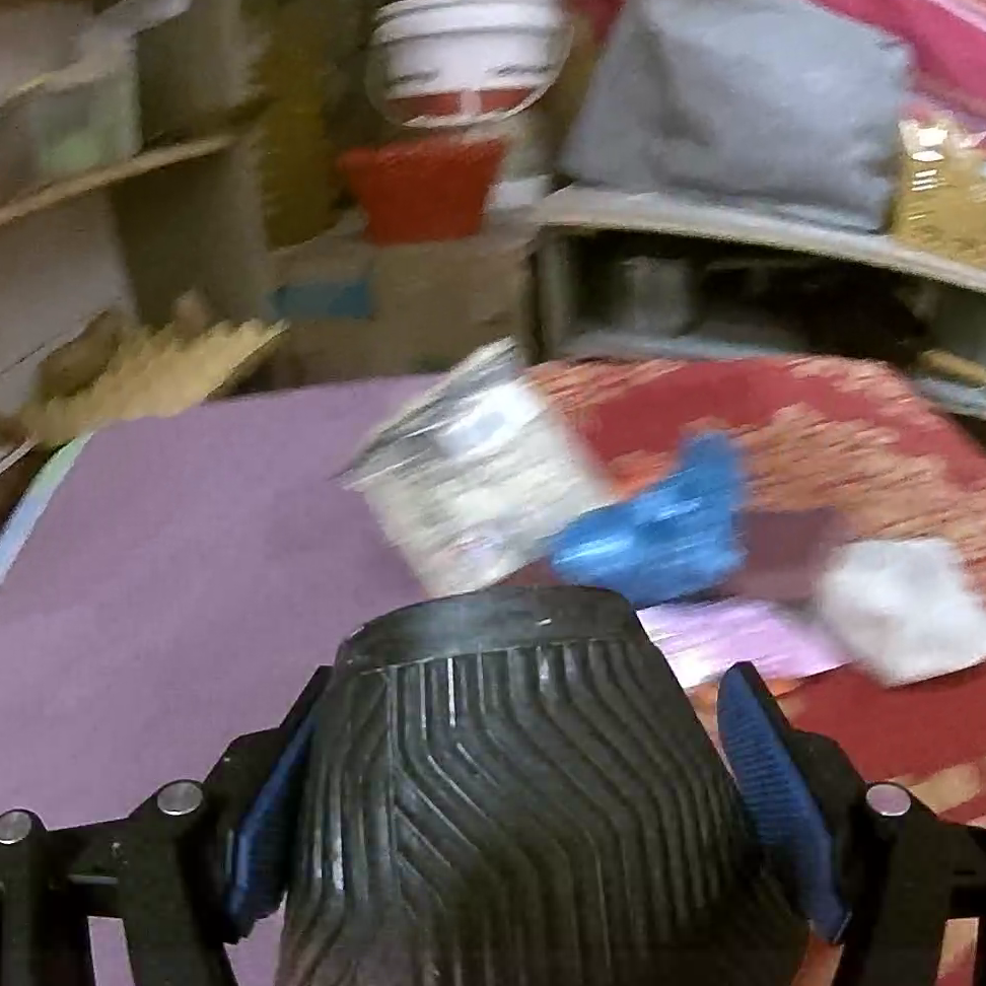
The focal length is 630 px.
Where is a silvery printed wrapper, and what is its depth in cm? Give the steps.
Location: (472, 473)
Endpoints: (391, 541), (557, 416)
Apparent span = √((557 - 391)² + (541 - 416)²) = 208 px
Physical span ≈ 9.3 cm
Depth = focal length × physical span / apparent span = 630 × 9.3 / 208 = 28.2 cm
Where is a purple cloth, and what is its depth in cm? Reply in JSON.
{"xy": [202, 560], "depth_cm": 30.7}
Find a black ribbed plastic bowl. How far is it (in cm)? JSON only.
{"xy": [534, 912], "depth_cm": 6.5}
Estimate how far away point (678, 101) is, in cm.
69.8
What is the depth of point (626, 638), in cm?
10.3
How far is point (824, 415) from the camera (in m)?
0.41
